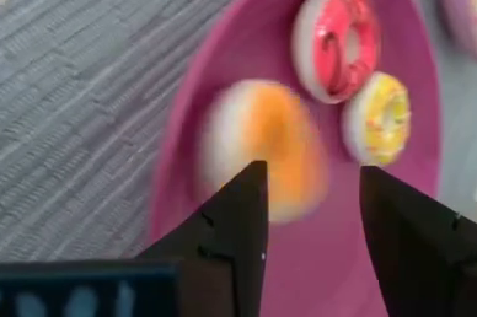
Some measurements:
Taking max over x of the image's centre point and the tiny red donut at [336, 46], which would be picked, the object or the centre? the object
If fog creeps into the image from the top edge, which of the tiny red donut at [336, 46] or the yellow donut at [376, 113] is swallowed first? the tiny red donut
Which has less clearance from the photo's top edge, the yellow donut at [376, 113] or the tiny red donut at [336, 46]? the tiny red donut
